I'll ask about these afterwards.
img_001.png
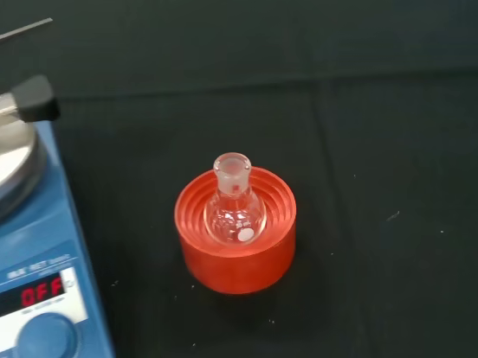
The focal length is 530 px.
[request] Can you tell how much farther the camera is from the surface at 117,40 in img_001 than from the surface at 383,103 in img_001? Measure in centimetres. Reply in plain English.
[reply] The surface at 117,40 in img_001 is 11.8 centimetres farther back.
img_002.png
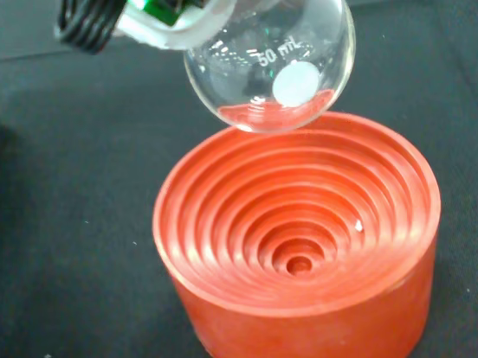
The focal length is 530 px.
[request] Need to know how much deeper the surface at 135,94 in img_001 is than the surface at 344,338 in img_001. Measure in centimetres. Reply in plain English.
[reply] The surface at 135,94 in img_001 is farther by 21.5 centimetres.
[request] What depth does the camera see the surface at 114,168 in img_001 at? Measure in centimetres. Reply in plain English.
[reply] It's roughly 51.5 centimetres from the lens.
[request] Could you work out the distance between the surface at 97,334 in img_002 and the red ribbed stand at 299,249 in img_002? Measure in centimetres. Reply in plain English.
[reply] Approximately 8.8 centimetres.
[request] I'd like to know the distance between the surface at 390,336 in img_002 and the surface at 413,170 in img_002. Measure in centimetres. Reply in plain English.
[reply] Looks like 5.5 centimetres.
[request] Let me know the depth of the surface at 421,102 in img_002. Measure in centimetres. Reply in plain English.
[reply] Its depth is about 28.0 centimetres.
